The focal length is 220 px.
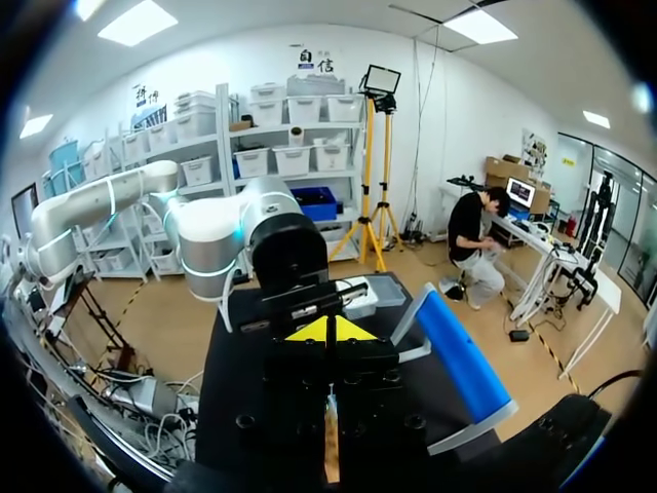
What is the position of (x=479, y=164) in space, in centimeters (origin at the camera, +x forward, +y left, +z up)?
(251.4, -216.0, 110.3)

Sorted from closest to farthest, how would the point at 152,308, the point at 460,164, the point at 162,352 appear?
the point at 162,352 < the point at 152,308 < the point at 460,164

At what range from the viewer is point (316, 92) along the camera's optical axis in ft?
5.99

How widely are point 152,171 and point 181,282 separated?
1986 mm

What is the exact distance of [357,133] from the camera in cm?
195.2

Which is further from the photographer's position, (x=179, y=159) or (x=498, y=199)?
(x=179, y=159)

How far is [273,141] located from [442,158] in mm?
2060

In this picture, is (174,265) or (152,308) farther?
(174,265)

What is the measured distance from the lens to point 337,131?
6.284 ft

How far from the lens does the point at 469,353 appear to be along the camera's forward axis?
24.6 centimetres

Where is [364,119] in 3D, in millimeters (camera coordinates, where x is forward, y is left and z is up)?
(1603, -267, 1004)

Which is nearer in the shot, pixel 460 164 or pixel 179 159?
pixel 179 159

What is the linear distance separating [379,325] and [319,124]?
4.967ft

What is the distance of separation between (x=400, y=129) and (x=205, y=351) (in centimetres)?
283.3

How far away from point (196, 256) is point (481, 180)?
3.54 meters

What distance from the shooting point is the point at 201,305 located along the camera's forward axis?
164.9 centimetres

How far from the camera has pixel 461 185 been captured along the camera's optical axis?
1.99 m

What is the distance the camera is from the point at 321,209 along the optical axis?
1.83m

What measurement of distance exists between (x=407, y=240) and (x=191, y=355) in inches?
103.03

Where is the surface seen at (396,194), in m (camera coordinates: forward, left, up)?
(2.506, -0.770, 0.547)

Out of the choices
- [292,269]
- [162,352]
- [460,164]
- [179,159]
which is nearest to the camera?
[292,269]

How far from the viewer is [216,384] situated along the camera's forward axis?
1.367 feet

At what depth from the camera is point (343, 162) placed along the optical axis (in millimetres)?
1734
